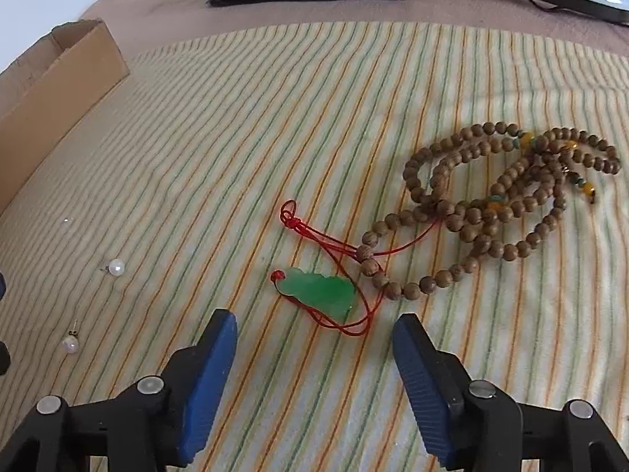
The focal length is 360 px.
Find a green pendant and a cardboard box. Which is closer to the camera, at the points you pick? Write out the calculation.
Green pendant: pixel (330, 296), depth ≈ 13.6 cm
Cardboard box: pixel (36, 101), depth ≈ 22.1 cm
Depths: 13.6 < 22.1
Closer to the camera: green pendant
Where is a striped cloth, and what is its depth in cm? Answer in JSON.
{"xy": [317, 435], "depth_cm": 10.9}
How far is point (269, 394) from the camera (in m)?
0.12
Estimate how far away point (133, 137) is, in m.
0.23
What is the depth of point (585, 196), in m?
0.13
